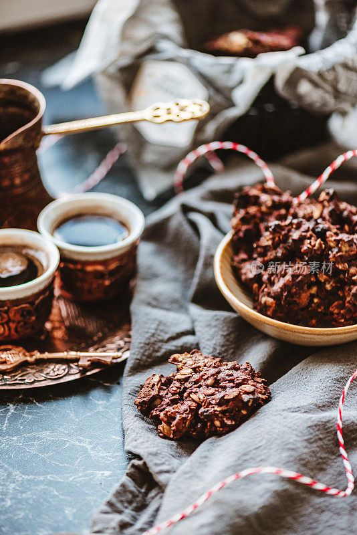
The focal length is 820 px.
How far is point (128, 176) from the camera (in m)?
0.654
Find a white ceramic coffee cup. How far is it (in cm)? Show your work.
Position in the image: (99, 259)
Edge pixels: (87, 194), (101, 298)
Apparent size = sqrt((101 - 87)**2 + (298 - 194)**2) = 105 px
Physical size ~ 6.7 cm
Distance from the camera = focal length * physical size / apparent size = 820 * 6.7 / 105 = 52.3 cm
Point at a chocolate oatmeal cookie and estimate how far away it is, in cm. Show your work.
Position in the image: (201, 396)
Edge pixels: (136, 404), (268, 388)
Apparent size = sqrt((268 - 136)**2 + (404 - 388)**2) = 133 px
Physical size ~ 7.4 cm
Distance from the camera = focal length * physical size / apparent size = 820 * 7.4 / 133 = 45.6 cm
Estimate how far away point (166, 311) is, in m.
0.527
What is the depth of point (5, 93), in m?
0.530
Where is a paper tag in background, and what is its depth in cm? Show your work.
Position in the image: (166, 91)
Edge pixels: (162, 61), (170, 146)
Apparent size = sqrt((170 - 162)**2 + (146 - 61)**2) = 85 px
Physical size ~ 6.4 cm
Distance from the camera = focal length * physical size / apparent size = 820 * 6.4 / 85 = 61.7 cm
